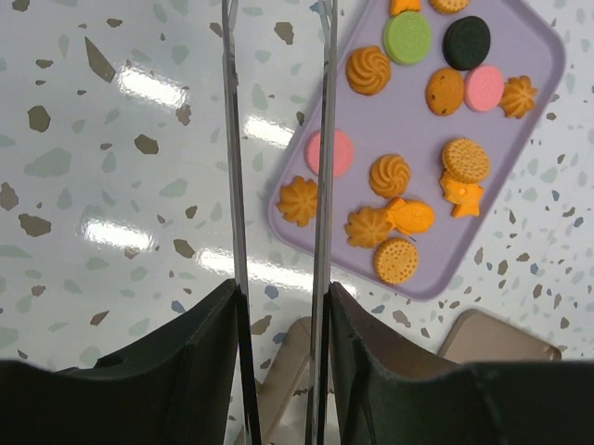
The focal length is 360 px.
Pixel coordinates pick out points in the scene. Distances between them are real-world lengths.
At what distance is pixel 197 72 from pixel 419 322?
0.338 meters

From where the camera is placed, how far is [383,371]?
60mm

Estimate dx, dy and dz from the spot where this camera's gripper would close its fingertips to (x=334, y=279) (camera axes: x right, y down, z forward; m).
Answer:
(0.040, 0.030, 0.217)

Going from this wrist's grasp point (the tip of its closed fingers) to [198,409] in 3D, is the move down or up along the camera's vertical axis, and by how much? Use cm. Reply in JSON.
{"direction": "down", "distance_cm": 1.7}

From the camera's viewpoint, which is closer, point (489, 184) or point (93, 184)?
point (93, 184)

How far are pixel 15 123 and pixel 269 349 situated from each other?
0.284 metres

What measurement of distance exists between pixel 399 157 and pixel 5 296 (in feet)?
1.163

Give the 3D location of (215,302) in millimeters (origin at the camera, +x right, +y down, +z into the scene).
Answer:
(-27, 24, 112)

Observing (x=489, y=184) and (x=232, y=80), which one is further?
(x=489, y=184)

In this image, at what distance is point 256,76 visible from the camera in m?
0.300

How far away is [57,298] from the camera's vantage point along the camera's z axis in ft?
0.969

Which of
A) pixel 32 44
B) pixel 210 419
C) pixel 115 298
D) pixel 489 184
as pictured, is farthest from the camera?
pixel 489 184

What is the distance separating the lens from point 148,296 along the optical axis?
1.036ft

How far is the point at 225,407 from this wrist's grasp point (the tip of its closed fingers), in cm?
5.2

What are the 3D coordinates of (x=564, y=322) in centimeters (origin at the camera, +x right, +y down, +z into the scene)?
(34.8, 12.9, 47.6)

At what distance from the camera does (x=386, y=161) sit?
339 mm

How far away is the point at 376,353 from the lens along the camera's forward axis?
7.5 cm

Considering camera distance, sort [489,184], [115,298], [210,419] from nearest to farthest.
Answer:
[210,419]
[115,298]
[489,184]

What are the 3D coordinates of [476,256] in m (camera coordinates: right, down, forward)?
(0.197, 0.035, 0.409)

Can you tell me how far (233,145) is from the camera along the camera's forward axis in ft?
1.000

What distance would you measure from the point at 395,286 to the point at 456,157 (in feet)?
0.471

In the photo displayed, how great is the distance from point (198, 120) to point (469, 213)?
28.3 centimetres

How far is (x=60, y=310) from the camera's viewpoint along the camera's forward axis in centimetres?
29.8

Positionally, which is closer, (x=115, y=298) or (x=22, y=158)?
(x=22, y=158)

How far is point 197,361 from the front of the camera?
0.080m

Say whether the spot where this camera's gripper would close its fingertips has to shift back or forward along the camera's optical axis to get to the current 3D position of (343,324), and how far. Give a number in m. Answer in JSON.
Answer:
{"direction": "back", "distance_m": 0.051}

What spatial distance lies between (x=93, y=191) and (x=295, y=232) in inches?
6.76
